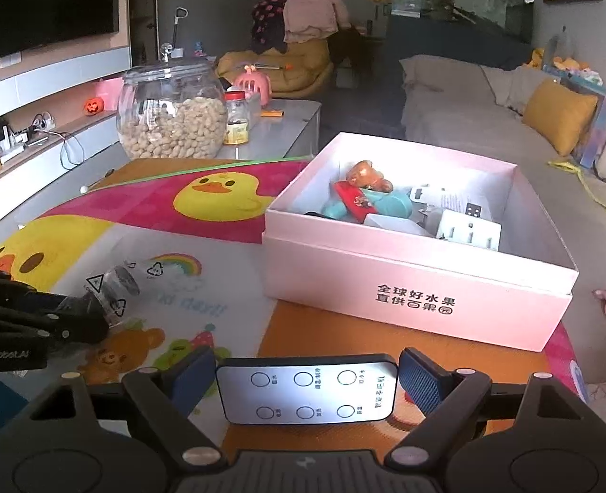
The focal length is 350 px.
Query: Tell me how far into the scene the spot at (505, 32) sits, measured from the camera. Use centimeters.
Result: I'd estimate 180.7 centimetres.
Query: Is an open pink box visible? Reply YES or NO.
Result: YES.
